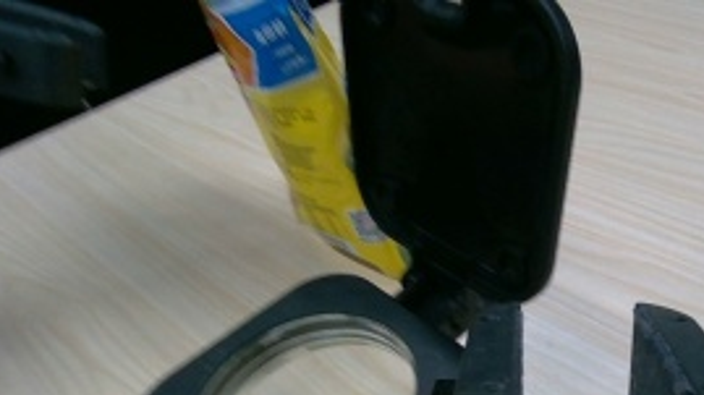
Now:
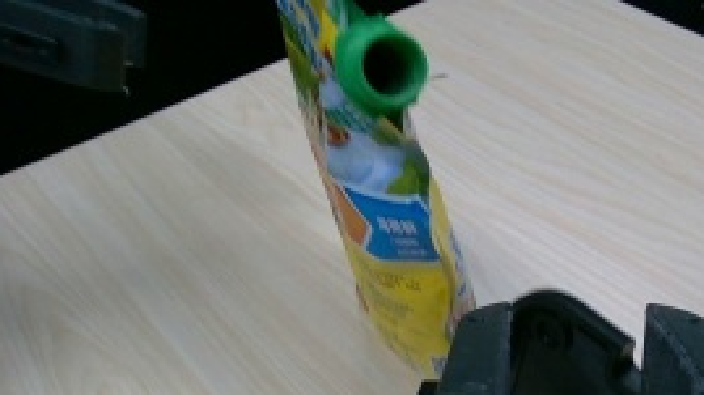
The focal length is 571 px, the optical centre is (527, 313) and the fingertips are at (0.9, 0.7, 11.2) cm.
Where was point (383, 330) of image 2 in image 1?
[303, 203]
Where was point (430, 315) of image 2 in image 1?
[331, 147]
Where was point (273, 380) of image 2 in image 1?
[214, 287]
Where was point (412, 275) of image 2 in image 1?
[304, 103]
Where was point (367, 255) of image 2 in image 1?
[261, 93]
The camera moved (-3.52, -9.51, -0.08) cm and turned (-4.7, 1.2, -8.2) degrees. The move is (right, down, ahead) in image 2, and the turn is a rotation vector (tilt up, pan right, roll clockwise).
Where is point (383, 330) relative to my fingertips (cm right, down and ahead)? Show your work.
In image 1: (303, 203)
Lens distortion: small
With the camera's turn undone = (303, 203) rotated by (4.7, -1.2, 8.2) degrees = (306, 120)
Shift in y = 120 − 330 = -210 px
Pixels from centre = 120 − 313 = -193 px
Depth = (focal length × move down − pixels from centre × move ahead) / shift = (571 × (-9.51) − (-193) × (-0.08)) / (-210) = (-5430.21 − 15.44) / (-210) = -5445.65 / (-210) = 25.9 cm
Right of the camera = (x − centre x) × depth / focal length = (383 − 527) × 25.9 / 571 = -6.5 cm
Down from the camera = (y − centre y) × depth / focal length = (330 − 313) × 25.9 / 571 = 0.8 cm
From the fingertips = (right, down, depth) − fingertips = (-6.5, 0.8, 25.9) − (0.9, 0.7, 11.2) = (-7.4, 0.1, 14.7) cm
Would closing now pinch that exact spot? no
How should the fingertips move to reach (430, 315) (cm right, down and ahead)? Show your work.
In image 1: (331, 147)
Lens distortion: small
With the camera's turn undone = (331, 147) rotated by (4.7, -1.2, 8.2) degrees = (342, 65)
Shift in y = 65 − 315 = -250 px
Pixels from centre = 65 − 313 = -248 px
Depth = (focal length × move down − pixels from centre × move ahead) / shift = (571 × (-9.51) − (-248) × (-0.08)) / (-250) = (-5430.21 − 19.84) / (-250) = -5450.05 / (-250) = 21.8 cm
Right of the camera = (x − centre x) × depth / focal length = (430 − 527) × 21.8 / 571 = -3.7 cm
Down from the camera = (y − centre y) × depth / focal length = (315 − 313) × 21.8 / 571 = 0.1 cm
From the fingertips = (right, down, depth) − fingertips = (-3.7, 0.1, 21.8) − (0.9, 0.7, 11.2) = (-4.6, -0.6, 10.6) cm
Would closing now pinch that exact spot? no
